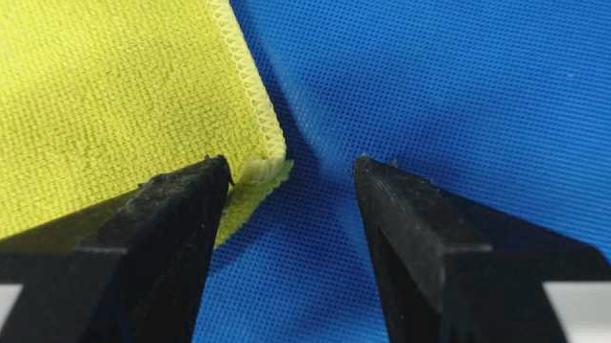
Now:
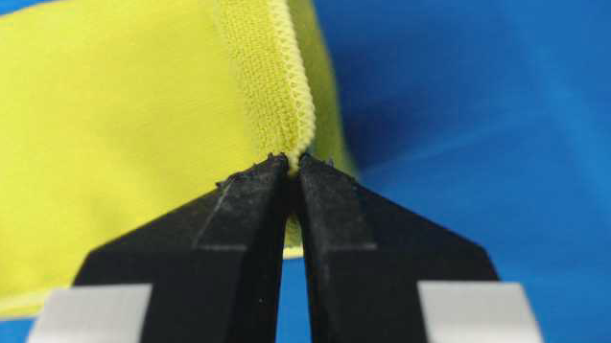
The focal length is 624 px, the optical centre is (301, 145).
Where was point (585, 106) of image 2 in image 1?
[317, 112]
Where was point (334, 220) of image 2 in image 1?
on the gripper
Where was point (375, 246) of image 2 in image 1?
on the gripper
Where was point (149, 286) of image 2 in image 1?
on the gripper
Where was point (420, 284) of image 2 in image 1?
on the gripper
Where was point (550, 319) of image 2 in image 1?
out of view
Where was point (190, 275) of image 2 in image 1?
on the gripper
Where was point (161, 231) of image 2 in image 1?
on the gripper
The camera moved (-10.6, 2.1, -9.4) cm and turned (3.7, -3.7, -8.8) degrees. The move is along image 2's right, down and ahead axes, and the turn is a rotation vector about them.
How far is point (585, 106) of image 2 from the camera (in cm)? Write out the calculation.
In image 1: (317, 112)
Lens distortion: small
Corrected for the turn = (317, 112) rotated by (-3.7, 3.7, 8.8) degrees = (359, 158)
Shift in x = 359 - 585 = -226 px
Pixels from centre = 359 - 301 = 58 px
Depth = (focal length × move right - pixels from centre × move ahead) / shift = (624 × (-10.6) - 58 × (-9.4)) / (-226) = (-6614.4 - (-545.2)) / (-226) = -6069.2 / (-226) = 26.9 cm
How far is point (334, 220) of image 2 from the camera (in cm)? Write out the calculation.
In image 1: it moves with the camera, so can't triangulate
Depth by eye ≈ 9.6 cm
